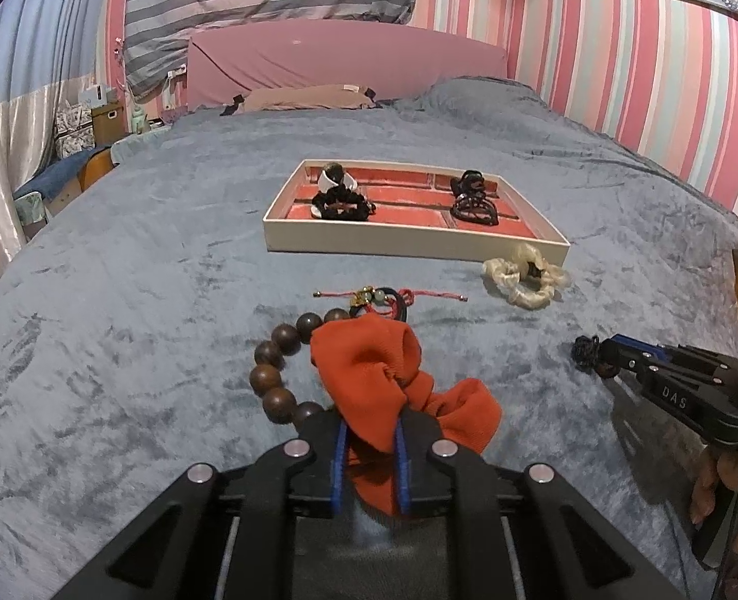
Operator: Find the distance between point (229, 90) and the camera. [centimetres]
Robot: From the viewpoint of this photo, point (229, 90) is 139.8 centimetres away.
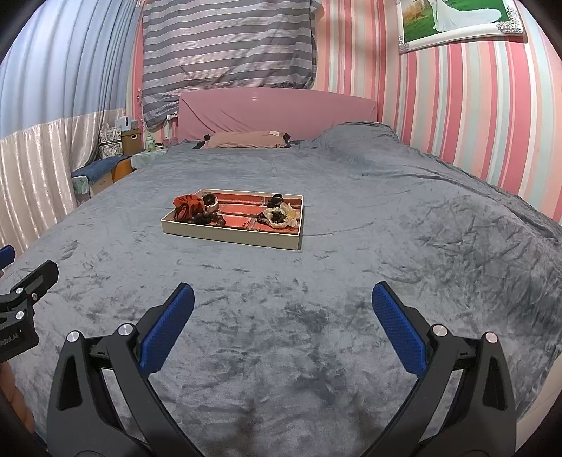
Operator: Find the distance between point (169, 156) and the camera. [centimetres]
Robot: From the viewpoint of this photo, point (169, 156) is 128.5 centimetres away.
